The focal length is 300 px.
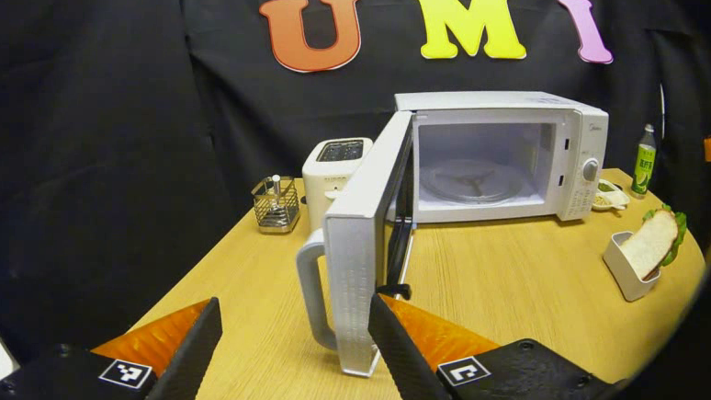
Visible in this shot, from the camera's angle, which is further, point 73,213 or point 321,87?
point 321,87

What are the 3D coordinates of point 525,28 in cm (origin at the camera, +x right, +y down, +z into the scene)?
(58.1, -58.0, 65.8)

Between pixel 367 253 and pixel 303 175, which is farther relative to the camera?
pixel 303 175

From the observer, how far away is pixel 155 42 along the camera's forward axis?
0.557 metres

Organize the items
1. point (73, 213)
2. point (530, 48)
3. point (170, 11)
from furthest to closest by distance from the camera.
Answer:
point (530, 48), point (170, 11), point (73, 213)

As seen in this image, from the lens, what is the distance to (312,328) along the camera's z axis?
0.836 feet

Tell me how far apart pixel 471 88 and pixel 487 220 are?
0.483 metres

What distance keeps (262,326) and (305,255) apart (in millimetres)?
203

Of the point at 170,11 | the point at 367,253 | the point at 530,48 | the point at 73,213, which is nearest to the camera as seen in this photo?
the point at 367,253

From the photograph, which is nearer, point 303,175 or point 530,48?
point 303,175

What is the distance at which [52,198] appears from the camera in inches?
16.04

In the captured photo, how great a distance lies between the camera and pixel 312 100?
0.793 meters

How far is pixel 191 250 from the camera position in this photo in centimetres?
79.0

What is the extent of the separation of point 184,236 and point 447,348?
861 mm

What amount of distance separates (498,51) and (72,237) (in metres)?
1.321

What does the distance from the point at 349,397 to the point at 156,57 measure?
92.5 cm

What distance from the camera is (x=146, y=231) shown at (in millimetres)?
651

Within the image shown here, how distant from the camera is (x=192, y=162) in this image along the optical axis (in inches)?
29.58

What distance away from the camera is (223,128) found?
2.669ft

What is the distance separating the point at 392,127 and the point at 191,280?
0.410 metres

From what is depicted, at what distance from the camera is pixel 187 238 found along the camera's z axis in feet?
2.538

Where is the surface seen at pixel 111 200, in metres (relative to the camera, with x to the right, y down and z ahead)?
(-0.607, 0.014, 0.552)

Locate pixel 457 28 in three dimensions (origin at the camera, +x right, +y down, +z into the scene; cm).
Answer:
(33.1, -55.3, 69.5)
